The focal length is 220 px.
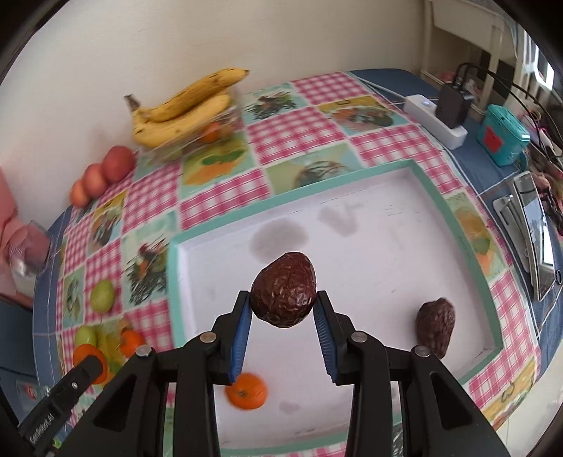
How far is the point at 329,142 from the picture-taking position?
0.259m

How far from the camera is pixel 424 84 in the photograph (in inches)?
12.54

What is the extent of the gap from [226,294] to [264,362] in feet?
0.254

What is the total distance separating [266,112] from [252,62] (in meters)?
0.138

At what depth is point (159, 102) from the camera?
330 millimetres

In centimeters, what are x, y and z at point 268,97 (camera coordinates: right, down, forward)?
(-2.4, -28.5, 35.6)

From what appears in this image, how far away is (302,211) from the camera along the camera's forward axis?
0.231 metres

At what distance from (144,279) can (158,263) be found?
31mm

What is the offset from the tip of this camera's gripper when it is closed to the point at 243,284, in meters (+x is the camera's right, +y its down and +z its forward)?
(-0.038, 0.006, 0.080)

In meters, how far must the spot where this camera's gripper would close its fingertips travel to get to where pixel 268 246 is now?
0.098

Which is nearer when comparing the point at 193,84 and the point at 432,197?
the point at 432,197

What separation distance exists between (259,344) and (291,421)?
0.082 metres

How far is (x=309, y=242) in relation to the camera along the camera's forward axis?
21.4 cm

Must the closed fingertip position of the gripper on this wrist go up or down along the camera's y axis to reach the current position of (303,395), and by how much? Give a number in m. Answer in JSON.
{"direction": "down", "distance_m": 0.099}

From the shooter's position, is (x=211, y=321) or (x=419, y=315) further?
(x=211, y=321)

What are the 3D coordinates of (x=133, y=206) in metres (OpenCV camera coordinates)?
(-0.245, -0.058, 0.297)

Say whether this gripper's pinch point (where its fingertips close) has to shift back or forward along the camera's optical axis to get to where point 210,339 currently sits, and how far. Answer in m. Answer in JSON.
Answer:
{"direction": "back", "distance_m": 0.056}

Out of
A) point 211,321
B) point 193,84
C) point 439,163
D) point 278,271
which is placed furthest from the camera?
point 193,84

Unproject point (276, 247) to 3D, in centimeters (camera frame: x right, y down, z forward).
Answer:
(-0.4, 0.6, 21.9)

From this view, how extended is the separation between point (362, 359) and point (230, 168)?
0.272 metres

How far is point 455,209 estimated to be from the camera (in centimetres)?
19.4

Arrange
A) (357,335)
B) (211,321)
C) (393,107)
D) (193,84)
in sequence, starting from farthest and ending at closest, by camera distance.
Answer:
(393,107)
(193,84)
(211,321)
(357,335)

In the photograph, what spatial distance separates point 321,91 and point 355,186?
258mm

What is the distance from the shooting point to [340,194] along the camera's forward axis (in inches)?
8.88

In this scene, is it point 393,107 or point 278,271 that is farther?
point 393,107

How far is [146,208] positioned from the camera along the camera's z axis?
0.285 m

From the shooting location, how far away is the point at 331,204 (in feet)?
0.744
